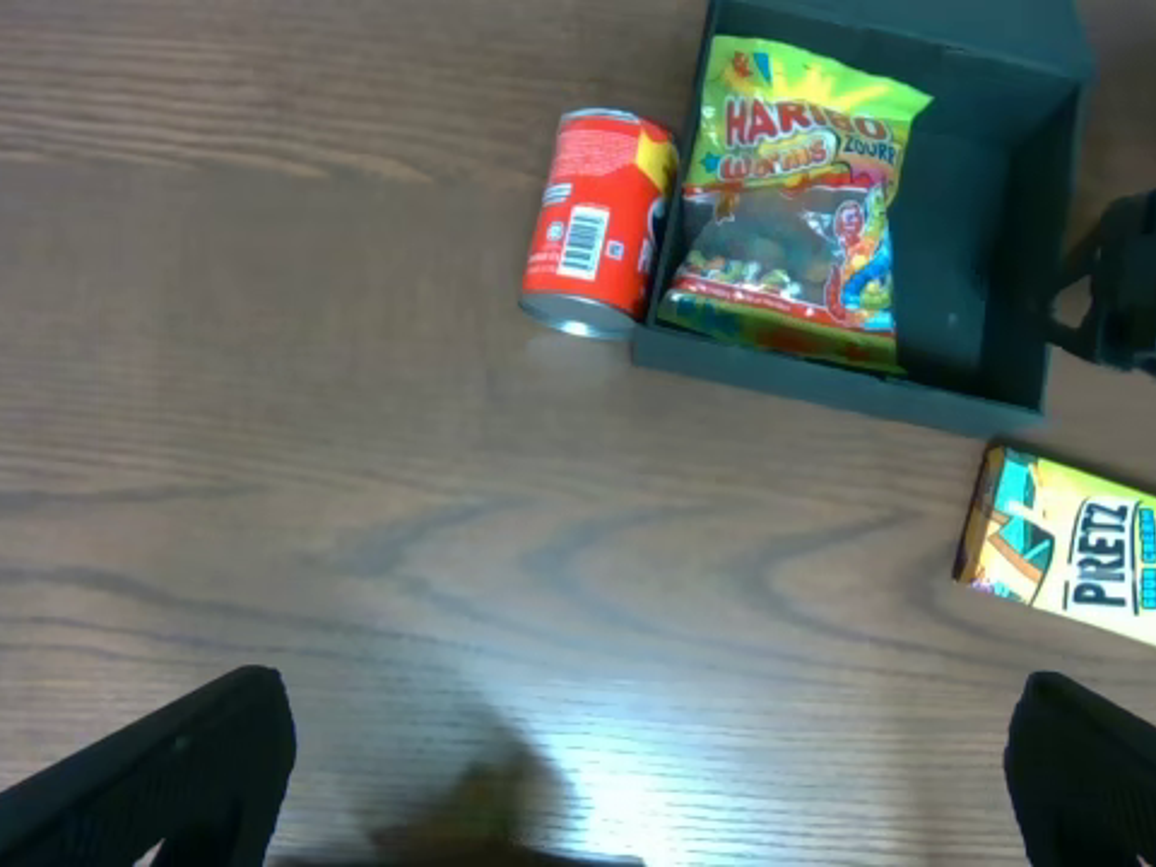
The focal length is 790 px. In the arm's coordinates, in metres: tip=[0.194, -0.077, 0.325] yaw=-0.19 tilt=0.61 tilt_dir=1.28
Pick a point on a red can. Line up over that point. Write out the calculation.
Red can: pixel (615, 155)
Where the gripper would land: (600, 588)
Gap right in the image ~ 0.002 m
Gap up in the image ~ 0.218 m
Image right, in the arm's axes = (cos(yaw), sin(yaw)) = (cos(-0.19), sin(-0.19)) = (0.982, -0.189)
Image up, in the arm's axes = (-sin(yaw), cos(yaw)) = (0.189, 0.982)
Move = gap right * image right + gap up * image up = 0.002 * (0.982, -0.189) + 0.218 * (0.189, 0.982) = (0.043, 0.214) m
Goal = tip + move = (0.194, -0.077) + (0.043, 0.214) = (0.237, 0.137) m
Length of the move = sqrt(0.043**2 + 0.214**2) = 0.218 m
Lined up before the move (within 0.02 m)? 0.218 >= 0.02, so no
